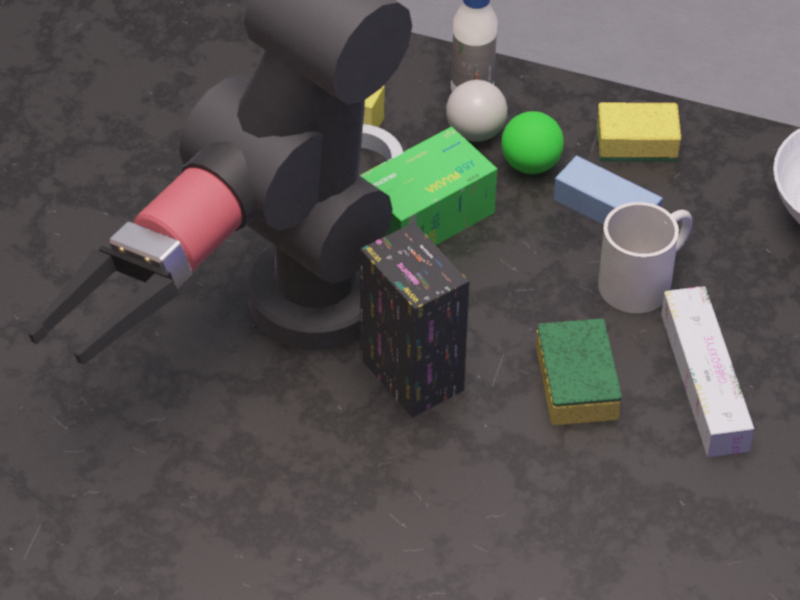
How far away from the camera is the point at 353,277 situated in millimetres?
2597

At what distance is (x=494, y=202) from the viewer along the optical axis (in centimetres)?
271.1

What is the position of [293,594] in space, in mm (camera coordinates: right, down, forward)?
(-100, 276, 2394)

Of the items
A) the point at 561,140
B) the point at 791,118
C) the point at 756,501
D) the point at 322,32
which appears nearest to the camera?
the point at 322,32

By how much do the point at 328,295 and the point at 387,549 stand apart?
0.948 feet

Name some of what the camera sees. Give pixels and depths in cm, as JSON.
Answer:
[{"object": "box", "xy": [413, 319], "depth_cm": 242.7}, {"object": "sponge", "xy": [578, 372], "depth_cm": 253.2}]

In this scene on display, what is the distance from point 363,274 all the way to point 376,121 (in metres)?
0.353

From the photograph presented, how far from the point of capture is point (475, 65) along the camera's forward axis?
110.06 inches

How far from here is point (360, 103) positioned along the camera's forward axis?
241.3 cm

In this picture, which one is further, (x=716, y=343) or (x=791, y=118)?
(x=791, y=118)

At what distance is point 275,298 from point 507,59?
46.8 cm

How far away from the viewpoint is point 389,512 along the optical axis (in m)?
2.459

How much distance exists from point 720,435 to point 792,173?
37.9 cm

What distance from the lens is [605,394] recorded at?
2.513 metres

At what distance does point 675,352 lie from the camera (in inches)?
101.89

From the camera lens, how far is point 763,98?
13.781 feet

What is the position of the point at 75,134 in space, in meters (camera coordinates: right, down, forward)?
(-0.356, -0.181, 2.796)

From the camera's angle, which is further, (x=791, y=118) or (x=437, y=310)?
(x=791, y=118)
